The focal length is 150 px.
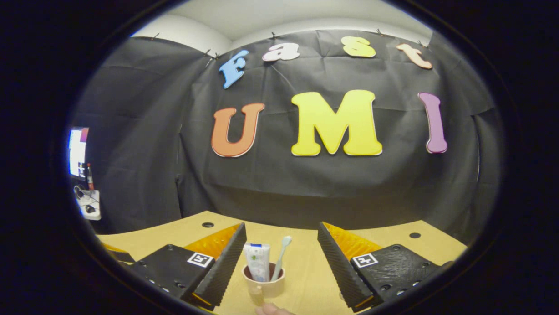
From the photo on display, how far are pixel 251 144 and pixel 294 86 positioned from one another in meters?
0.384

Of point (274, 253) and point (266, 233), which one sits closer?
point (274, 253)

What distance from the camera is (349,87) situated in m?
0.534

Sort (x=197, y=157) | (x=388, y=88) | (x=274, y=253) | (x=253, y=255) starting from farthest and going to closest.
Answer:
(x=197, y=157), (x=388, y=88), (x=274, y=253), (x=253, y=255)

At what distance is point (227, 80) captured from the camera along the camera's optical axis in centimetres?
81.3

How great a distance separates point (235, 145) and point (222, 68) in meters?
0.757

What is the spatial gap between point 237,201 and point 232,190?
0.066 m

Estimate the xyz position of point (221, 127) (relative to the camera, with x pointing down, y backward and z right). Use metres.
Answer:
(-0.186, -0.755, -0.322)

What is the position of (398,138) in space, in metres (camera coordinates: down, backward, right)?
(-0.090, -0.446, 0.478)

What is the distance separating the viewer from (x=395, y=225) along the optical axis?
446 mm

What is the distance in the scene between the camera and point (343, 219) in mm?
521

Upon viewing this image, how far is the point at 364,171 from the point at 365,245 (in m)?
0.490

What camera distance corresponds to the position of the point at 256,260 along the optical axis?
0.631 feet

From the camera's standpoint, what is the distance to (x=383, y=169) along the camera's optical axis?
467 millimetres

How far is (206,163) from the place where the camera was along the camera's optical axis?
748 mm

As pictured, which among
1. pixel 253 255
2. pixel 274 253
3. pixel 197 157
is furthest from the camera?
pixel 197 157

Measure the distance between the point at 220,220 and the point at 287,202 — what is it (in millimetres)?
360

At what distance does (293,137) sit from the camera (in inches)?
24.04

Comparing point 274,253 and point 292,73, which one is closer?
point 274,253

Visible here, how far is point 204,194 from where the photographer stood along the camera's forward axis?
74.5 cm

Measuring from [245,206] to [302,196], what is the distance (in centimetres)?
28.8

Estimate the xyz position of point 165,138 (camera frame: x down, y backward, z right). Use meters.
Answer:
(-0.142, -0.716, -0.724)
